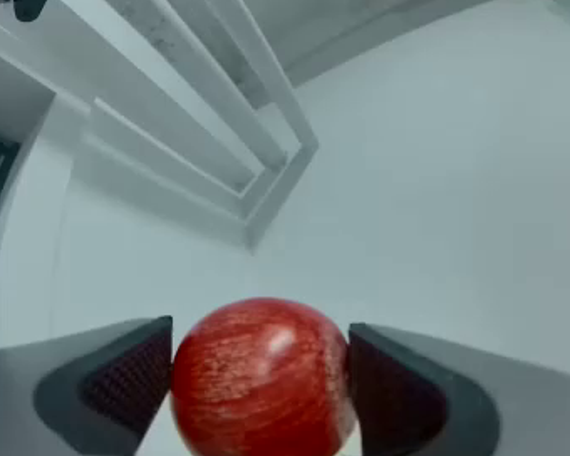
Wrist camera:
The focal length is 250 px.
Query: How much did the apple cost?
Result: Can't tell from the photo.
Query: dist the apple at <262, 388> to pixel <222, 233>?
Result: 103.2 centimeters
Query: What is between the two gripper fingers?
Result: A red apple.
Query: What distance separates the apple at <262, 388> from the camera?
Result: 9.2 centimeters
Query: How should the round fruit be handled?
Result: Grip it gently to avoid bruising.
